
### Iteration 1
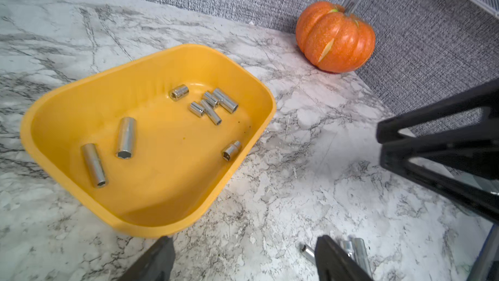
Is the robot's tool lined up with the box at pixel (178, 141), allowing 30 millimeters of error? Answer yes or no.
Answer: no

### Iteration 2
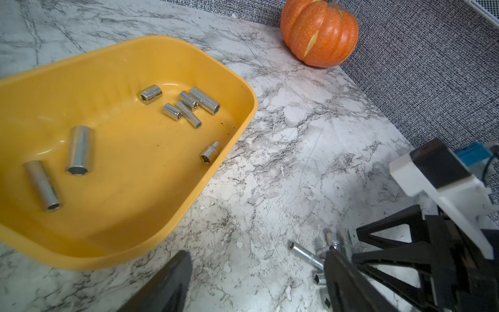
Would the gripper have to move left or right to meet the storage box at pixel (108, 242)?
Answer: left
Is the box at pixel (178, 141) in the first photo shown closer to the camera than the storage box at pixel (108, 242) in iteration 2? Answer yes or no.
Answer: no

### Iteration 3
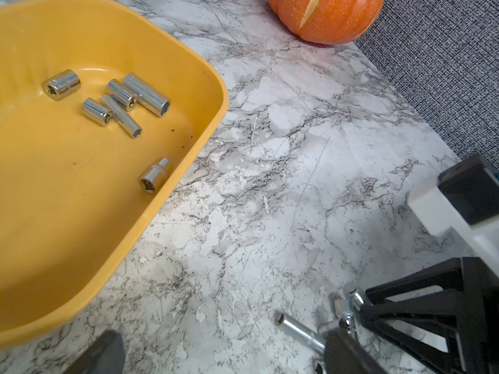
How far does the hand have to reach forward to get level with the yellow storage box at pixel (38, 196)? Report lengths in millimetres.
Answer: 98
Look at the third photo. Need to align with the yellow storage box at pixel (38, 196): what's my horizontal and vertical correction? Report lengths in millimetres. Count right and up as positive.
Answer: (-125, +4)
